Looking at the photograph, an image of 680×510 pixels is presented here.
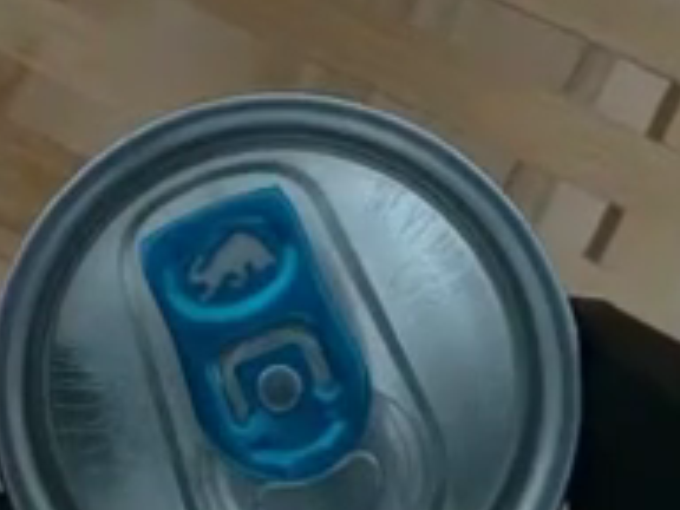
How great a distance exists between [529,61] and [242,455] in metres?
0.157

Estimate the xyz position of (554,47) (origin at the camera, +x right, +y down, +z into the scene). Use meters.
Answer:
(0.043, -0.042, 0.236)

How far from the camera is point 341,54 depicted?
0.235 metres

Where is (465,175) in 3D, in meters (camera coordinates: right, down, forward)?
(0.010, -0.007, 0.100)

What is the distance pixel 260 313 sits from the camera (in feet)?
0.314

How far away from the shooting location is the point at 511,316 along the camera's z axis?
0.330ft

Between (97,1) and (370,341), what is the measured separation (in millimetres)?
160

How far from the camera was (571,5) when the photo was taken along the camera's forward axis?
0.763ft

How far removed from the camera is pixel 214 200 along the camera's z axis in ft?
0.320

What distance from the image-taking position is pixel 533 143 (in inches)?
9.27

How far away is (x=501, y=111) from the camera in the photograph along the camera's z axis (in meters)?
0.235

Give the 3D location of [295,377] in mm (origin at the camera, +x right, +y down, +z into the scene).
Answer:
(-4, 10, 97)

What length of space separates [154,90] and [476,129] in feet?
0.218

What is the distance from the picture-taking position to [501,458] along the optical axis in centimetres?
9.9

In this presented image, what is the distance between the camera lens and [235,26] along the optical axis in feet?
0.770
